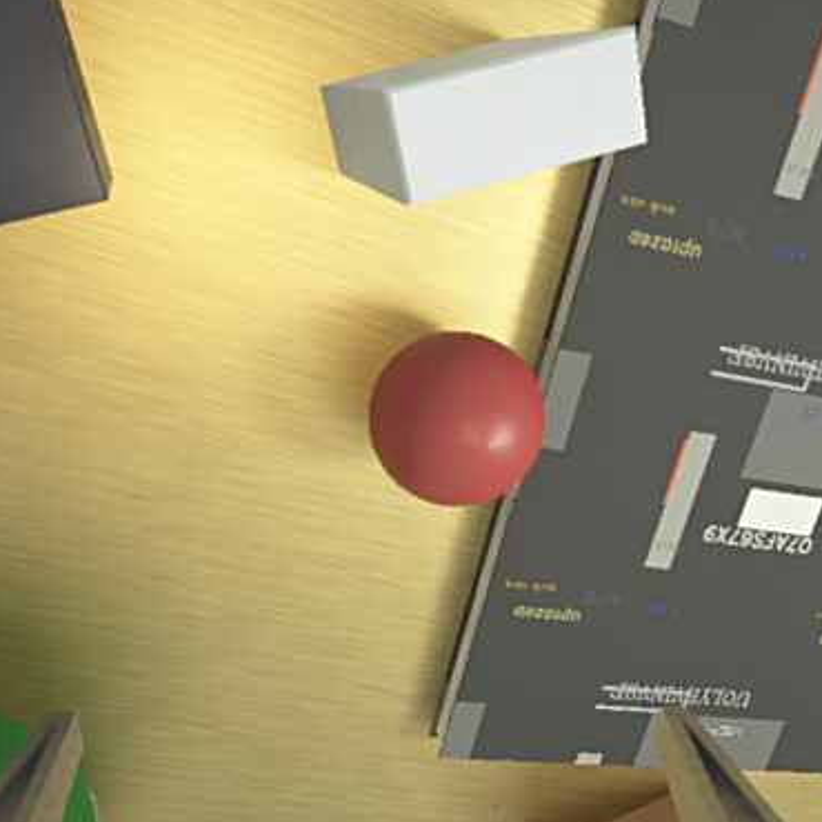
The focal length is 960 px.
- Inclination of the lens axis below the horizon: 66°
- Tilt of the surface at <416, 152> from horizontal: 0°
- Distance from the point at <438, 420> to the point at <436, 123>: 64 millimeters
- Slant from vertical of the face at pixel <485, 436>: 82°
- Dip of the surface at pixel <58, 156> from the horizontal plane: 0°
